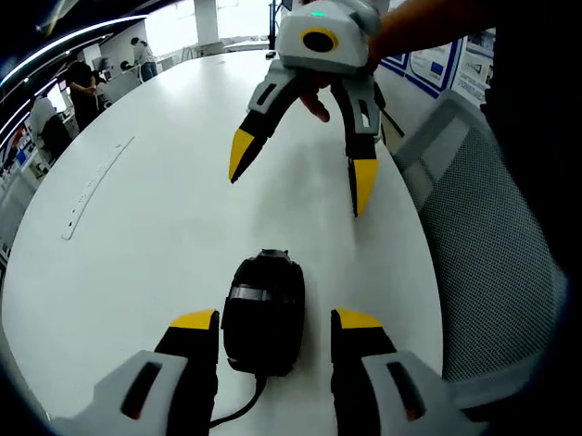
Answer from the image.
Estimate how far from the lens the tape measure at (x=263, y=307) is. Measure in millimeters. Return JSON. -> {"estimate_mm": 90}
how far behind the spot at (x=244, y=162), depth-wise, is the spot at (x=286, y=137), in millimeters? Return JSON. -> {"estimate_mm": 151}
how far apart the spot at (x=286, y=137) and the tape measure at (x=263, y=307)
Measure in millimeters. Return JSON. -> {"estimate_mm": 298}
